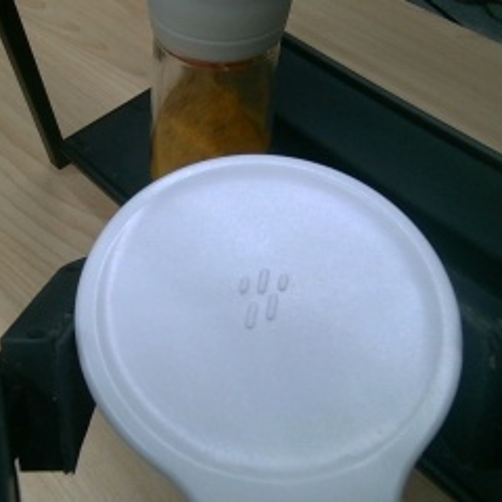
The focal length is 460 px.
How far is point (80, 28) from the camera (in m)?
0.381
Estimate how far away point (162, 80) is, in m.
0.193
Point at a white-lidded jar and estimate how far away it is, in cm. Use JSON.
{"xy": [212, 111], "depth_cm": 19.3}
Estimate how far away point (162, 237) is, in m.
0.066
